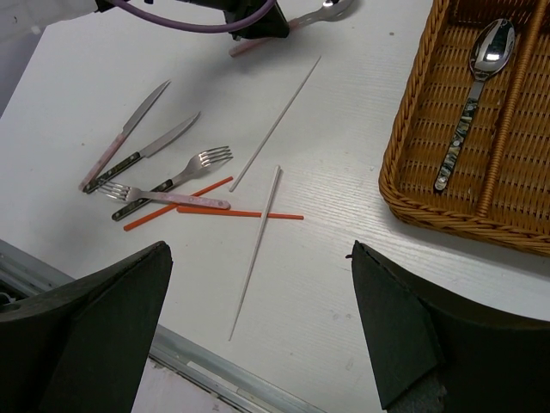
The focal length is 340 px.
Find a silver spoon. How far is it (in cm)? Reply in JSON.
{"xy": [491, 52], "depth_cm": 37.9}
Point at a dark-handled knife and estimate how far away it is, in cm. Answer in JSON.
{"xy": [182, 128], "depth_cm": 52.1}
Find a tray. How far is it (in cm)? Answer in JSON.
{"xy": [514, 188], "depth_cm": 36.1}
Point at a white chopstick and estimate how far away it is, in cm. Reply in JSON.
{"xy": [278, 168], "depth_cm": 45.0}
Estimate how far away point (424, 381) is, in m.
0.079
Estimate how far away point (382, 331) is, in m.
0.108
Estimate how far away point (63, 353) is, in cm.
7.3
